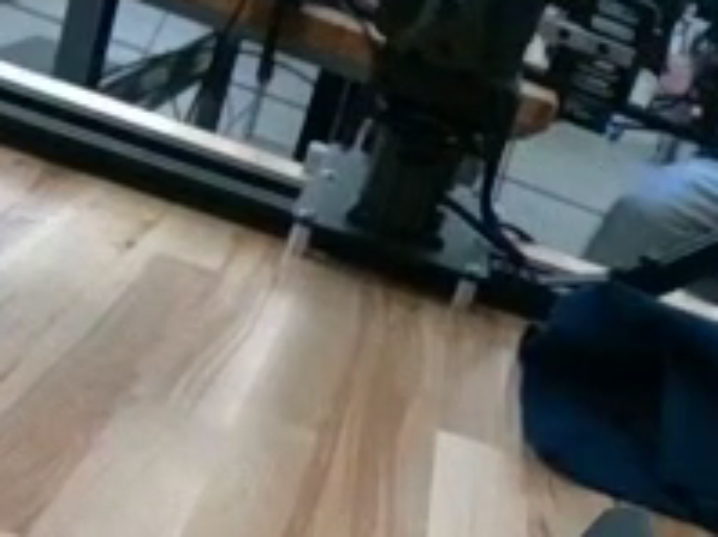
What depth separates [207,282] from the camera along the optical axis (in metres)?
0.67

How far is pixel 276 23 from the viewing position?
178.5 centimetres

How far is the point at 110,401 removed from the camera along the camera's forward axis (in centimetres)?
50.8

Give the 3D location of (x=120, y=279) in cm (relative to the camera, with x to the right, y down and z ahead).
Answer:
(-11.6, 0.7, 63.5)

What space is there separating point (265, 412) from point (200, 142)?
1.154 feet

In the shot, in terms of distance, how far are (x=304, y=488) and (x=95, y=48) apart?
1.47 metres

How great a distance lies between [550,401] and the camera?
625 millimetres

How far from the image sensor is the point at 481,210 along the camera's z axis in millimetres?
796

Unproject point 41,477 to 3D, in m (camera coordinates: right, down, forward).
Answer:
(-0.110, 0.076, 0.444)

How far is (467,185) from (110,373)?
0.35 metres

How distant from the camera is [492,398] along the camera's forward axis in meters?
0.63

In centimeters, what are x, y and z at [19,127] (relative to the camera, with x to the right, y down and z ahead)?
(-19.9, -8.3, 77.7)

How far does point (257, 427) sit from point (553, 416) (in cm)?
16.9

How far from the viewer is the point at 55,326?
0.56 meters

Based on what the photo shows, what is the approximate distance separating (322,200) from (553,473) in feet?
0.94

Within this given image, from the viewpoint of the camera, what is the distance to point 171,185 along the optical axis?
774mm

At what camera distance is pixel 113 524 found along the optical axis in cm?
42.8

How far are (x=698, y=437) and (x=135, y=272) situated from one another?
0.30m
